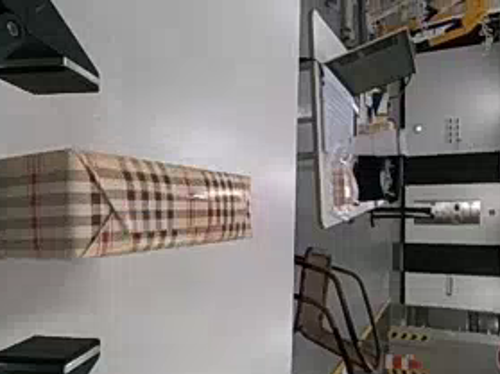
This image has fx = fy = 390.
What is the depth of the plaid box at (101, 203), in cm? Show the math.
Physical span ≈ 2.8 cm
Edges: (101, 154), (101, 255)
Span in pixels = 255 - 154 = 101 px
Distance = focal length × physical span / span in pixels = 390 × 2.8 / 101 = 10.8 cm
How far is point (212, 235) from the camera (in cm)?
16.1
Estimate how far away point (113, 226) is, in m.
0.110
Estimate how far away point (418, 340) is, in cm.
736.7
